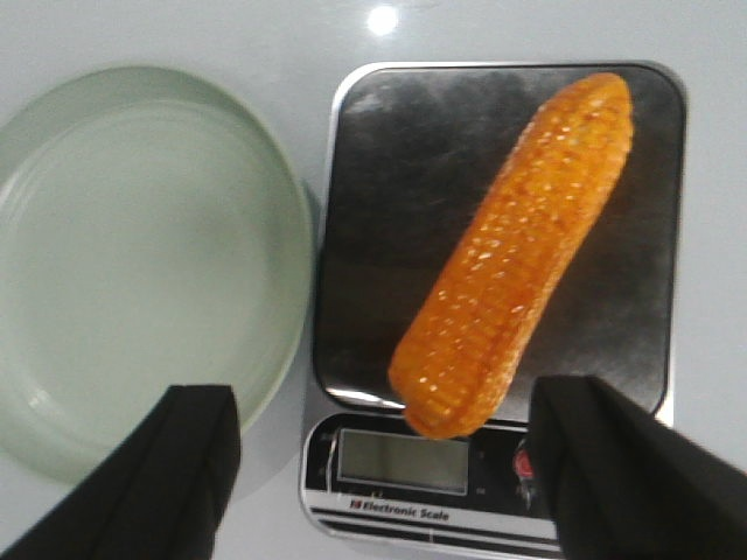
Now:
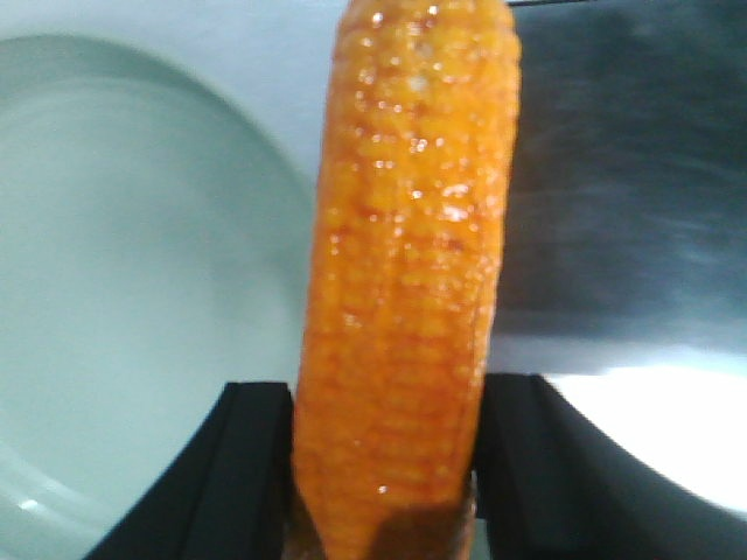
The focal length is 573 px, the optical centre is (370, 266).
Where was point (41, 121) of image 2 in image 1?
[115, 136]
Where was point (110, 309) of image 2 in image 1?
[145, 271]
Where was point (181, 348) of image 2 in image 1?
[193, 302]
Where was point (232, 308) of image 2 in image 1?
[232, 274]
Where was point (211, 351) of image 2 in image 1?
[214, 305]
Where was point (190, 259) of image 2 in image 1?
[207, 237]
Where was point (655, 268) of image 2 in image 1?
hidden
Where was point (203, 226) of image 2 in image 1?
[218, 214]
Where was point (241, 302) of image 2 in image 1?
[239, 270]
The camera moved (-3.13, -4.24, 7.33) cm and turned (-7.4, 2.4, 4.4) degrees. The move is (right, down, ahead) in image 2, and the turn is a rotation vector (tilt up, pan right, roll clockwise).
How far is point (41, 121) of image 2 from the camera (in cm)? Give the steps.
In image 1: (115, 136)
Lens distortion: small
With the camera's turn undone = (115, 136) rotated by (7.4, -2.4, -4.4) degrees = (63, 74)
Shift in y = 74 - 121 = -47 px
Pixels from centre = 74 - 266 = -192 px
Depth = (focal length * move down - pixels from centre * move ahead) / shift = (573 * (-4.24) - (-192) * 7.33) / (-47) = (-2429.52 - (-1407.36)) / (-47) = -1022.16 / (-47) = 21.7 cm
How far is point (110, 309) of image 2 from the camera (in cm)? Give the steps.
In image 1: (145, 271)
Lens distortion: small
With the camera's turn undone = (145, 271) rotated by (7.4, -2.4, -4.4) degrees = (114, 215)
Shift in y = 215 - 309 = -94 px
Pixels from centre = 215 - 266 = -51 px
Depth = (focal length * move down - pixels from centre * move ahead) / shift = (573 * (-4.24) - (-51) * 7.33) / (-94) = (-2429.52 - (-373.83)) / (-94) = -2055.69 / (-94) = 21.9 cm
